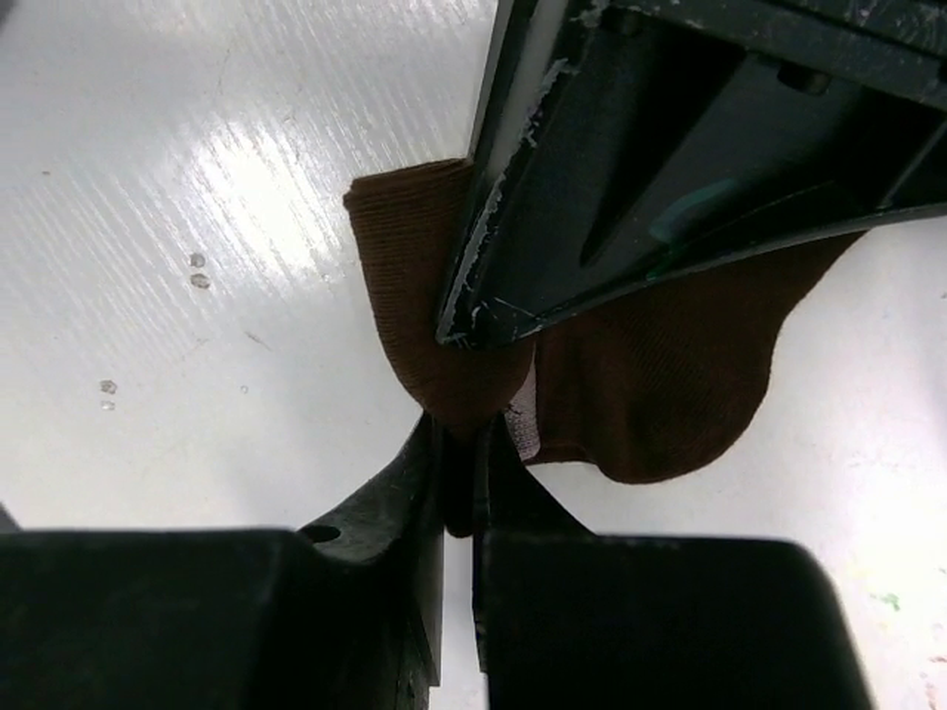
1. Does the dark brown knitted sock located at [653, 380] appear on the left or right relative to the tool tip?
right
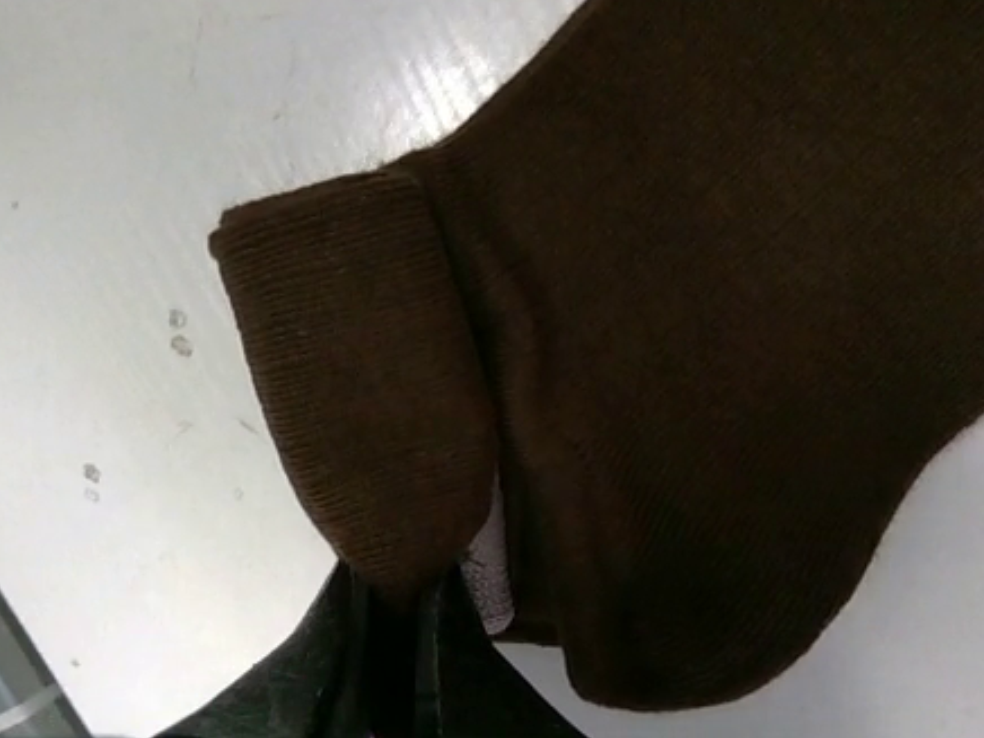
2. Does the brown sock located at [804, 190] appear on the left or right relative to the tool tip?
right
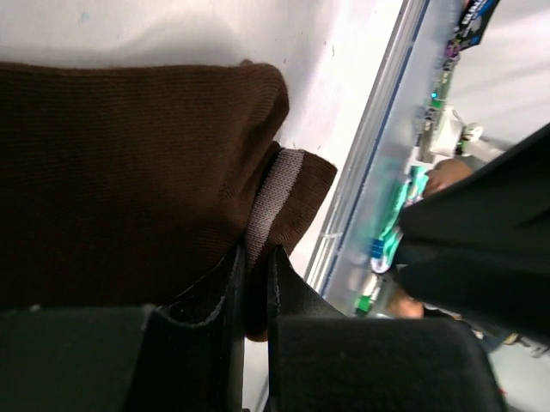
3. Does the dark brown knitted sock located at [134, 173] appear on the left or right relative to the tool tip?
left
